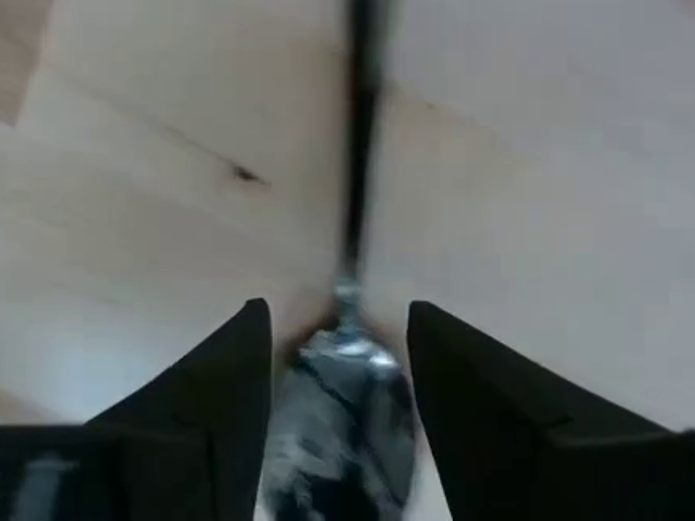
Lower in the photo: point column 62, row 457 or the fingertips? point column 62, row 457
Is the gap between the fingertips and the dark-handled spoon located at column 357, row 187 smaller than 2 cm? no
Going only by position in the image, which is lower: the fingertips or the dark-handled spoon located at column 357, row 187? the fingertips
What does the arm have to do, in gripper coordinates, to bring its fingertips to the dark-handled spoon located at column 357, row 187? right: 0.4 cm, up: 2.5 cm, forward: 1.9 cm
